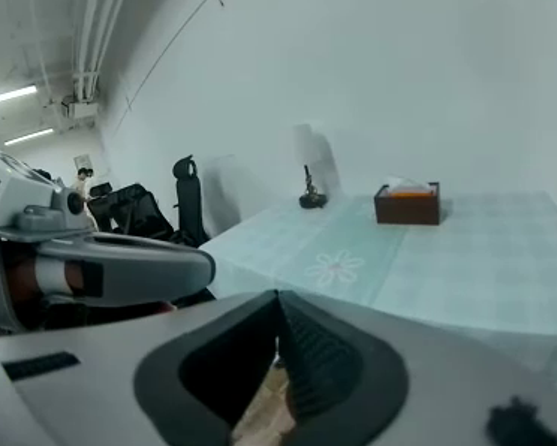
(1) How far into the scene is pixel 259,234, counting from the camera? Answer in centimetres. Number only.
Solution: 90.7
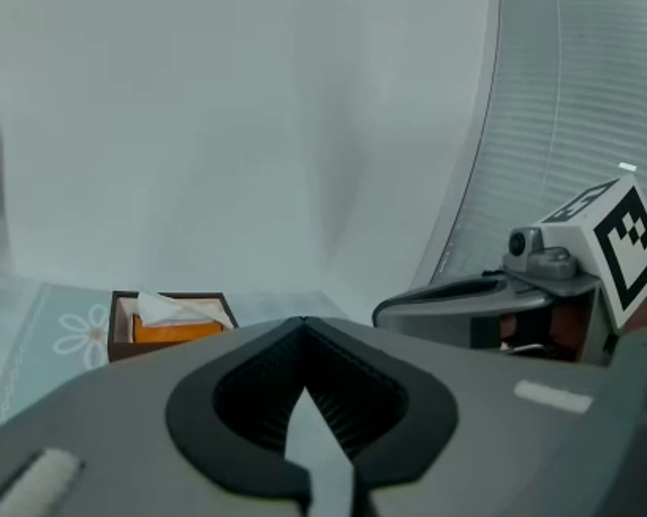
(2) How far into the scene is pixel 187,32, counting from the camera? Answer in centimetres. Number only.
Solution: 27.7
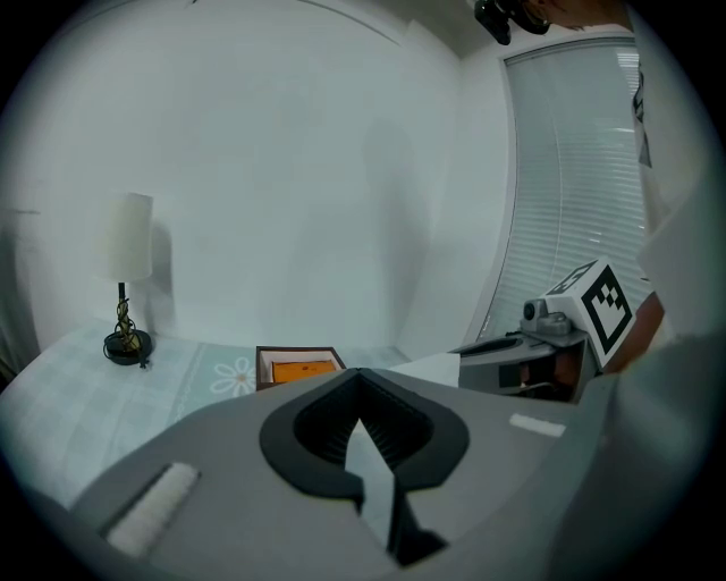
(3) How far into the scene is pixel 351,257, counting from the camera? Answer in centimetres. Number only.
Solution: 54.7
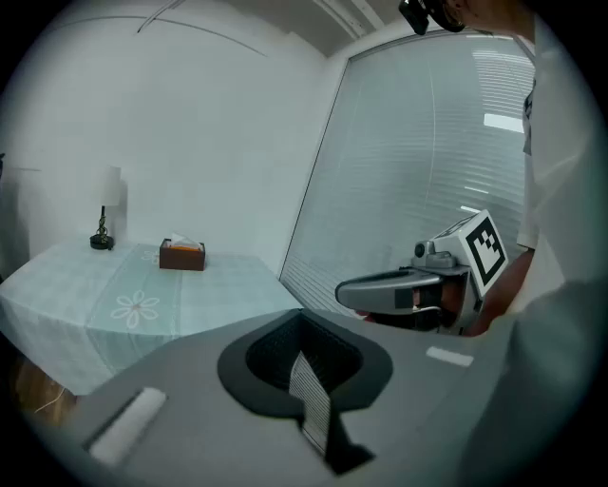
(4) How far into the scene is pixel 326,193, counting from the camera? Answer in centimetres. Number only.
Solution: 64.5
